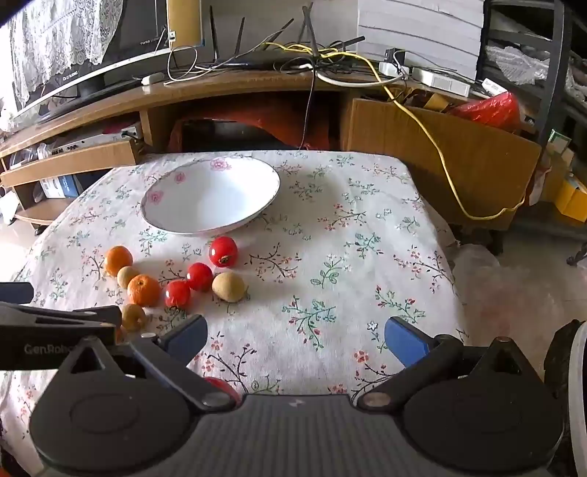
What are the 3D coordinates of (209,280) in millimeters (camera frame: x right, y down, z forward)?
(-83, 24, 253)

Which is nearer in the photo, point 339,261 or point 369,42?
point 339,261

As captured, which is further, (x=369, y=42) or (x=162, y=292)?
(x=369, y=42)

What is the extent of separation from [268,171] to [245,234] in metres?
0.107

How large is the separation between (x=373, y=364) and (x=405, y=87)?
17.99 inches

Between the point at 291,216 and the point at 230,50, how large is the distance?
0.643 m

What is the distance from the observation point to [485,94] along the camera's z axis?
0.479 m

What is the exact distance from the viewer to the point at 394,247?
0.292m

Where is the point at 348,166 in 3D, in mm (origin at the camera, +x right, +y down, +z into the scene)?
(87, -146, 429)

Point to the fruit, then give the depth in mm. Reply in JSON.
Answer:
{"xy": [229, 287], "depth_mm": 237}

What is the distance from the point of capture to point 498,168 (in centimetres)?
43.2

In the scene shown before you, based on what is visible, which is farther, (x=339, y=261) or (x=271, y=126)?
(x=271, y=126)

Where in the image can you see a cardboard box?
(572, 199)

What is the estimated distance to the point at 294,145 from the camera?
0.538 meters

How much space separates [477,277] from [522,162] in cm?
28.4

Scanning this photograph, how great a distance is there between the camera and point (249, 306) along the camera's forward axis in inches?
9.73

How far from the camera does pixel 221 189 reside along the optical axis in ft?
1.241

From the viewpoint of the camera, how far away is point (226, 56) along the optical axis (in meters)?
0.620

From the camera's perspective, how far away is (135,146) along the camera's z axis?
454mm
